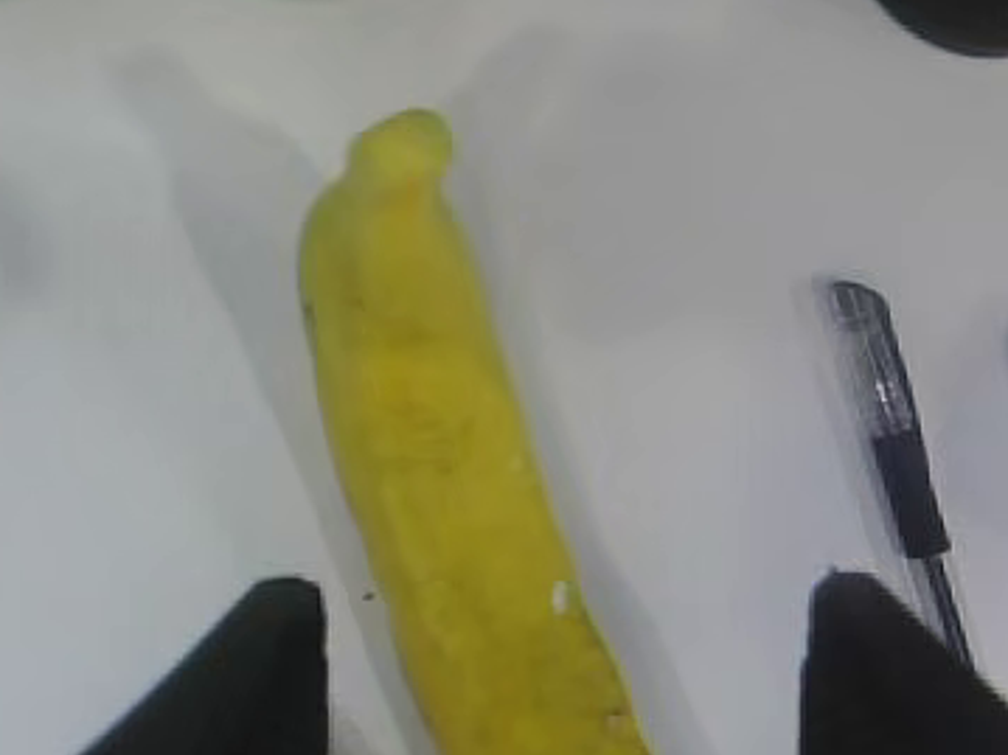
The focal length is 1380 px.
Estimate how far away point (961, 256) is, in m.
0.346
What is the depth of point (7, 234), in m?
0.293
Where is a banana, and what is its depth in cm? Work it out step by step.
Position in the image: (515, 677)
Edge pixels: (394, 630), (575, 568)
Size in pixels = sqrt((575 - 394)^2 + (630 - 568)^2) = 191 px
True size ≈ 3.8 cm
Distance from the camera = focal length * true size / size in pixels = 1380 * 3.8 / 191 = 27.5 cm
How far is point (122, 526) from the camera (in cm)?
28.8
